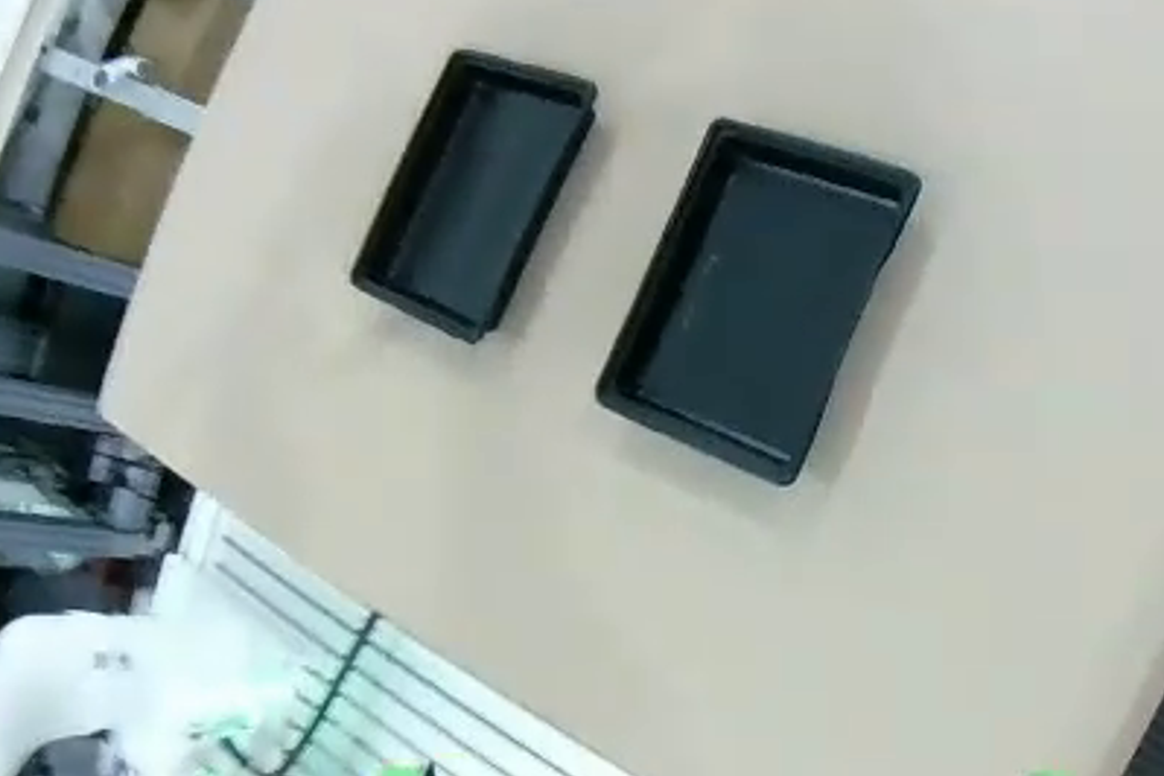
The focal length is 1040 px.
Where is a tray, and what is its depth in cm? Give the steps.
Pixel: (783, 229)
Opposite edges: (659, 248), (852, 331)
Span in pixels = √((852 − 659)² + (331 − 248)²) = 210 px
Actual span ≈ 12.6 cm
Depth = focal length × actual span ÷ span in pixels = 1040 × 12.6 ÷ 210 = 62.4 cm
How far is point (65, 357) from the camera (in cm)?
207.2
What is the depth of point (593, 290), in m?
0.663
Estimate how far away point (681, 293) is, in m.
0.629
